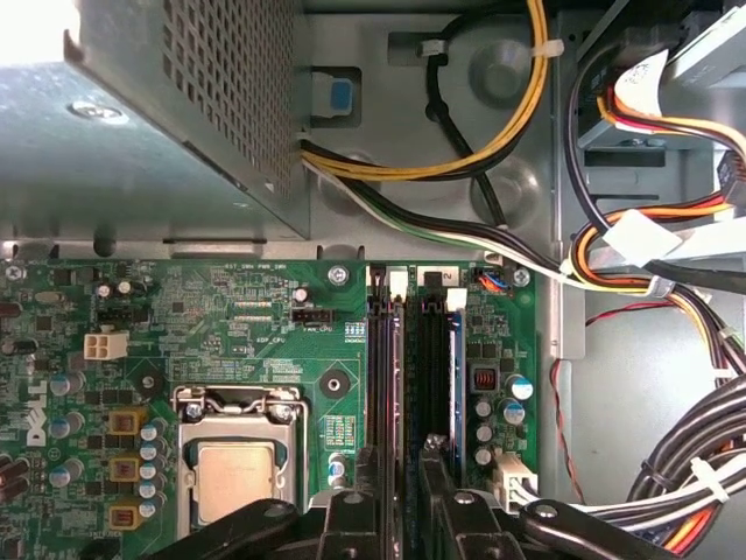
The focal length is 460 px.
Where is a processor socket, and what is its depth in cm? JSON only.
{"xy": [240, 468], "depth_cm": 17.8}
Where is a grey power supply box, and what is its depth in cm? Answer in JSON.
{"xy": [140, 116], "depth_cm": 5.9}
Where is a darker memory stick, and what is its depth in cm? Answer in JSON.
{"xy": [441, 375], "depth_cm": 17.0}
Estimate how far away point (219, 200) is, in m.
0.113
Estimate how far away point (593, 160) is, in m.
0.189
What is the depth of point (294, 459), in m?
0.179
